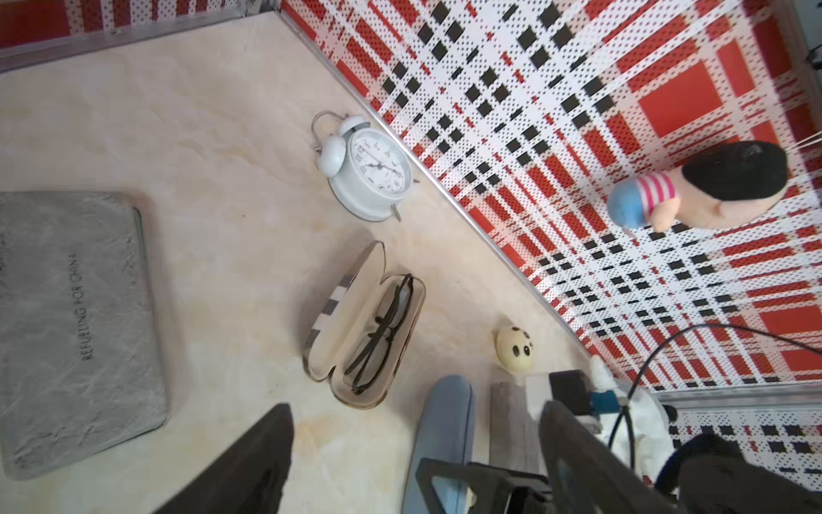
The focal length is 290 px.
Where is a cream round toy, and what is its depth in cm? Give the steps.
Position in the image: (515, 347)
Opposite edges: (496, 349), (532, 349)
Size in pixels = 532 − 496 = 36 px
Physical size ≈ 5.6 cm
Distance from the camera = focal length × physical size ÷ size in pixels = 290 × 5.6 ÷ 36 = 45.1 cm
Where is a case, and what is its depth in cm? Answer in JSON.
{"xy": [349, 309], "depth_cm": 31.7}
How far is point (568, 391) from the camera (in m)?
0.218
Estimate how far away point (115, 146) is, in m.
0.250
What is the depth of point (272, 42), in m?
0.415
